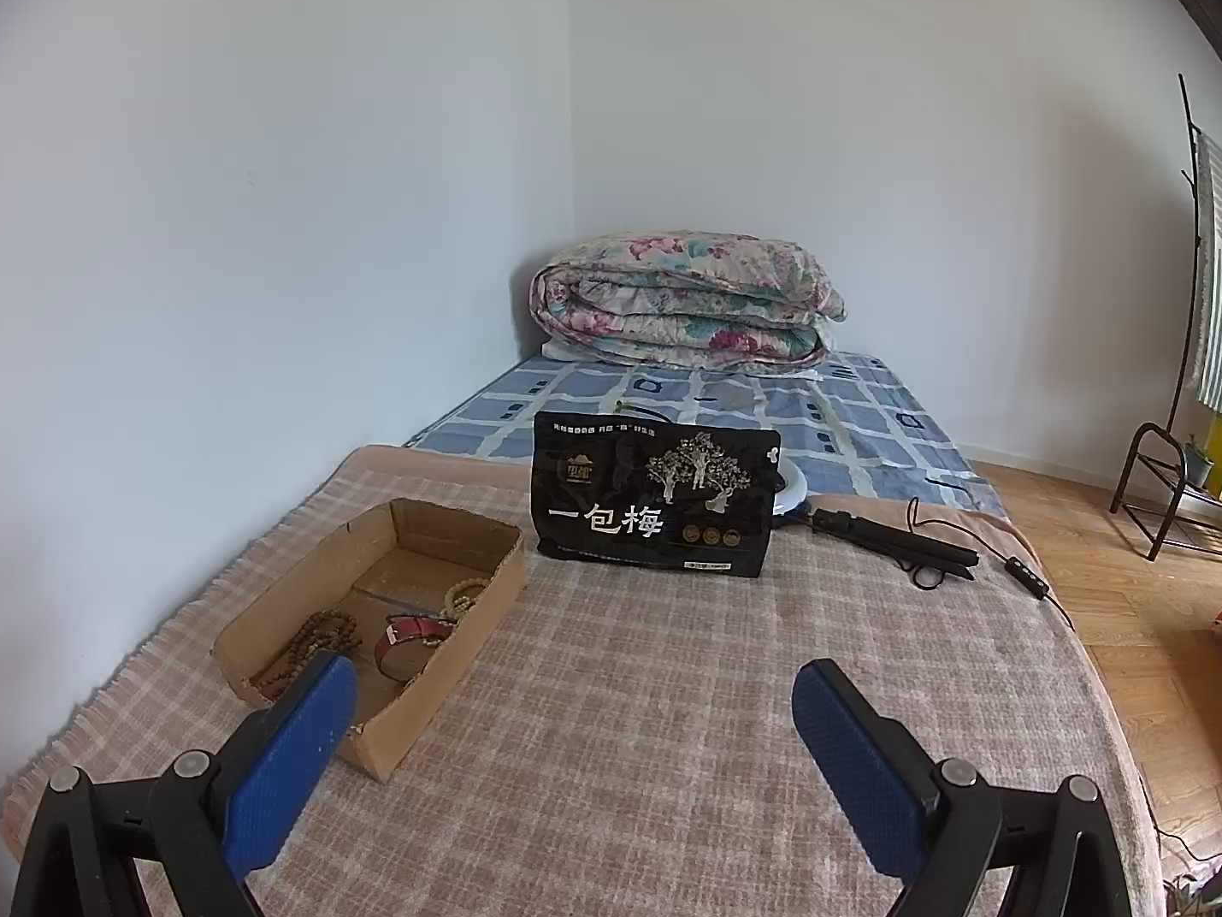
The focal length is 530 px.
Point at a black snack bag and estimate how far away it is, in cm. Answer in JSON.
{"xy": [656, 506], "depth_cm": 50.5}
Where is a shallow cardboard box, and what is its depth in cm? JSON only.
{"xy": [429, 707], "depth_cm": 35.8}
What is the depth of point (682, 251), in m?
1.086
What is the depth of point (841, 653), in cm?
40.4
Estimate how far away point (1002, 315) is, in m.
1.232
